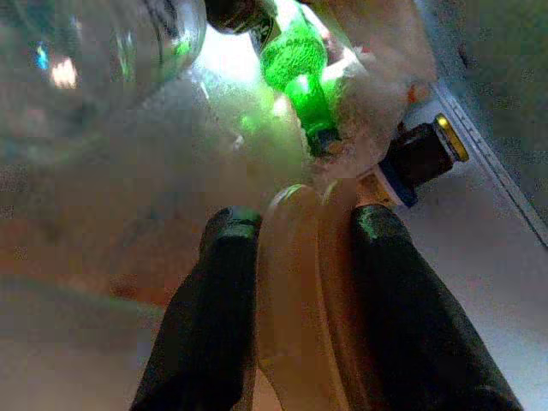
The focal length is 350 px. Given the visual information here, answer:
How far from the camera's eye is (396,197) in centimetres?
42.1

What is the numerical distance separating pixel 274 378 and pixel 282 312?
0.039ft

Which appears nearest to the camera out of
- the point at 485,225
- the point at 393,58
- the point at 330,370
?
the point at 330,370

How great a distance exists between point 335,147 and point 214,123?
0.12m

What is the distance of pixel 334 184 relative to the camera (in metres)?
0.09

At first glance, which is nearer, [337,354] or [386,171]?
[337,354]

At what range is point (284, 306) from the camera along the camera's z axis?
0.223 feet

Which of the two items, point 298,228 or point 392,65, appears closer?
point 298,228

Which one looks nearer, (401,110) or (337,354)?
(337,354)

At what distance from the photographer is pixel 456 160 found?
1.367 feet

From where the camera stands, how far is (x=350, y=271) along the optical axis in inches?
2.95

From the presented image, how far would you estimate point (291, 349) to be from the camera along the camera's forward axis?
0.06 meters

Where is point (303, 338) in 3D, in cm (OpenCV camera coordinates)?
(0.5, 2.5, 6.4)

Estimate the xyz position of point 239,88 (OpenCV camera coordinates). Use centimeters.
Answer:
(-3.9, -11.4, 35.0)

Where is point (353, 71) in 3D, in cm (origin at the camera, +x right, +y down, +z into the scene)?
(7.3, -12.6, 33.4)

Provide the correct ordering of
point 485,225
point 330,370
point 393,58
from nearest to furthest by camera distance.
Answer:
point 330,370, point 393,58, point 485,225

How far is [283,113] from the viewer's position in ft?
1.18

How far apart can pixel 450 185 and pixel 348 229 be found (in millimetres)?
418

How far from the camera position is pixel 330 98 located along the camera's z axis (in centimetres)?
33.1

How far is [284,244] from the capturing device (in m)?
0.08

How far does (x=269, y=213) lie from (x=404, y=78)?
1.041 feet

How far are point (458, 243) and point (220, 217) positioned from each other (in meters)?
0.40

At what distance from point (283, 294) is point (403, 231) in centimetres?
3.0
